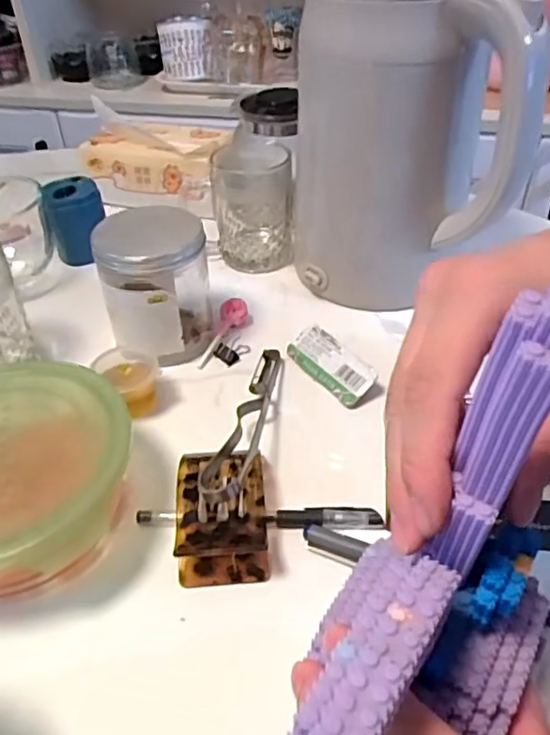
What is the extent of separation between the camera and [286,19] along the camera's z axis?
839 mm

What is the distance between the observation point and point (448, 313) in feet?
0.634

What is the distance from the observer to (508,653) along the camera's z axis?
0.219m

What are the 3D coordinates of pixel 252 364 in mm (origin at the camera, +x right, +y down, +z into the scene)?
(-18, -3, 462)

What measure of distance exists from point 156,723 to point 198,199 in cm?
49.3

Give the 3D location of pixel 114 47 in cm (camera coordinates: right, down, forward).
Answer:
(-24.2, -48.0, 87.8)

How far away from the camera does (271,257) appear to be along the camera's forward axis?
55.8cm

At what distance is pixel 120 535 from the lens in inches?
13.85

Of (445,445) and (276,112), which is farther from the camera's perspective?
(276,112)

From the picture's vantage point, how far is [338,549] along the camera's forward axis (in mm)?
334

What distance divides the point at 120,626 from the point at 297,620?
9.3cm

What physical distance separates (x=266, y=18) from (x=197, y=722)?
2.858 ft

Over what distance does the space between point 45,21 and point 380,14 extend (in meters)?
0.795

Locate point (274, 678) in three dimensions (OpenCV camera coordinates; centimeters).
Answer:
(0.0, 15.7, 29.6)

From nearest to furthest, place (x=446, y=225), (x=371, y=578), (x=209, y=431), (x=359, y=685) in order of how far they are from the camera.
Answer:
(x=359, y=685)
(x=371, y=578)
(x=209, y=431)
(x=446, y=225)

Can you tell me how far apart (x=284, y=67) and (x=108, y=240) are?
64.0 cm

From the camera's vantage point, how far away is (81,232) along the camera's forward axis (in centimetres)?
56.7

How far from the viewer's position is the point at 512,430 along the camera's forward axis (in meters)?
0.165

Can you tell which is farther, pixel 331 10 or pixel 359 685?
pixel 331 10

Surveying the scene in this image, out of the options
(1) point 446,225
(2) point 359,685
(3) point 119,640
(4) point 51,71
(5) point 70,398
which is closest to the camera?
(2) point 359,685

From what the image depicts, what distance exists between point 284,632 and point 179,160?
480mm

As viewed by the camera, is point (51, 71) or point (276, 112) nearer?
point (276, 112)

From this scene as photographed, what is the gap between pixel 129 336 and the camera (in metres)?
0.446
